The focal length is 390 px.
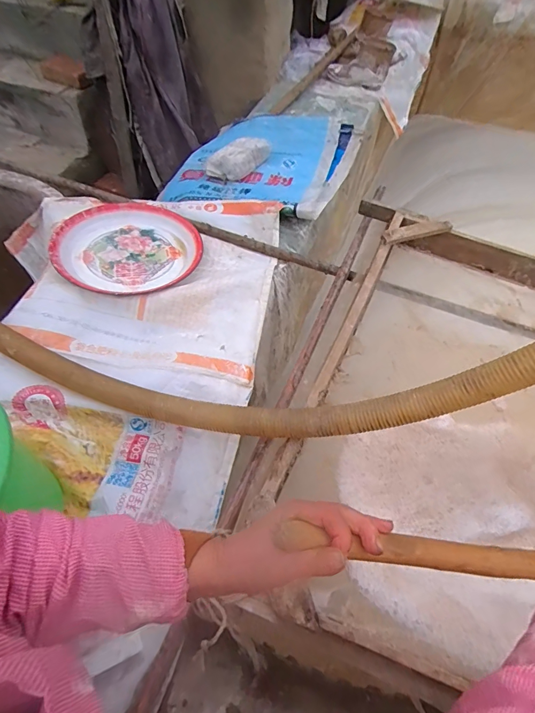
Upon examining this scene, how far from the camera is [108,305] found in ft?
3.01

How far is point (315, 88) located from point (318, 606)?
1.77 meters

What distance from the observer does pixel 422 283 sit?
1012 mm

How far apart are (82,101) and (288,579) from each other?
204.4 centimetres

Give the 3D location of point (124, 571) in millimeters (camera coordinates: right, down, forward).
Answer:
(-118, 177, 321)

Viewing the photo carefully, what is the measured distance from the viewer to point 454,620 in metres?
0.66

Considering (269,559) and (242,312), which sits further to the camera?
(242,312)

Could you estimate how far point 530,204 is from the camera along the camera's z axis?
2169 mm

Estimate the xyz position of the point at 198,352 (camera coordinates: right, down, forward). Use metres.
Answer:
(-0.161, -0.009, 0.904)

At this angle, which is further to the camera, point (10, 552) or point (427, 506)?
point (427, 506)

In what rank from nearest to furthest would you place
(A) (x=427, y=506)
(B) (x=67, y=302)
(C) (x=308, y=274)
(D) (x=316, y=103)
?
(A) (x=427, y=506) < (B) (x=67, y=302) < (C) (x=308, y=274) < (D) (x=316, y=103)

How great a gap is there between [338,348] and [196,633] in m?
0.55

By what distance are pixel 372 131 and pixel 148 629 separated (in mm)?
1834

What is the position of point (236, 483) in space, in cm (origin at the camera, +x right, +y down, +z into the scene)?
(-5.9, 24.1, 73.7)

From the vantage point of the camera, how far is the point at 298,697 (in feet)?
2.06

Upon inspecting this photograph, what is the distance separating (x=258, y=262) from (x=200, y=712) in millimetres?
907

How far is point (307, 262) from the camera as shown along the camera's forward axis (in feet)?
3.55

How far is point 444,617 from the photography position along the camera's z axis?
0.66 metres

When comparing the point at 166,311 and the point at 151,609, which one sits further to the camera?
the point at 166,311

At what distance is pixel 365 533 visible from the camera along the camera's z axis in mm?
334

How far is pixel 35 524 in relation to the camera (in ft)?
1.12

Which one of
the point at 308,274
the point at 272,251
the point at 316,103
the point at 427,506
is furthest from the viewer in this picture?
the point at 316,103

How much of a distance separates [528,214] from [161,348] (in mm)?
2215
